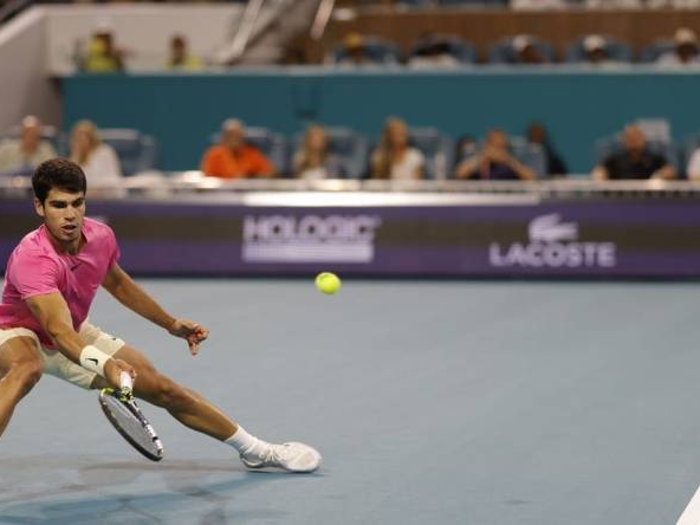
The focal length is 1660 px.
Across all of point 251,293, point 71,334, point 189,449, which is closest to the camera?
point 71,334

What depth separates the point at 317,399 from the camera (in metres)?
9.90

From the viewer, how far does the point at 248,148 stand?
61.2 feet

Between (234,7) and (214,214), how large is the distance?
8443 mm

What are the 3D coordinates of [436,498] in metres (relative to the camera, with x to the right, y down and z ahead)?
(0.37, 1.01, 7.15)

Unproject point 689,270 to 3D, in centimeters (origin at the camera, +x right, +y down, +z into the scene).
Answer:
(349, 8, 1709)

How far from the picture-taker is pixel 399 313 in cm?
1439

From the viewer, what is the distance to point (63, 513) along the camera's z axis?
22.4 ft

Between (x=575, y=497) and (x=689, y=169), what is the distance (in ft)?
37.0

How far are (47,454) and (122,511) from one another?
1405 millimetres

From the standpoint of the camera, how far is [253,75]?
2322 centimetres

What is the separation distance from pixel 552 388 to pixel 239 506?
147 inches

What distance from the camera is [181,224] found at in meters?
17.7

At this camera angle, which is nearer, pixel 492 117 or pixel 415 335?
pixel 415 335

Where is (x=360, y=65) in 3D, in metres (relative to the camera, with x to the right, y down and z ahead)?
(0.14, -2.77, 23.38)

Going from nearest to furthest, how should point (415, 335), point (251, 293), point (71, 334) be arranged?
point (71, 334)
point (415, 335)
point (251, 293)

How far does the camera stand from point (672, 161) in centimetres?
1888

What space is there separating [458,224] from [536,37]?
23.1ft

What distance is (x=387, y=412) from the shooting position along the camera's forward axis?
372 inches

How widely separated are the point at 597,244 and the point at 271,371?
22.5 ft

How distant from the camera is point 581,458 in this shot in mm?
8057

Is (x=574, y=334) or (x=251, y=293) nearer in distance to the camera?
(x=574, y=334)

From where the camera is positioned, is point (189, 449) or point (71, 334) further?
point (189, 449)
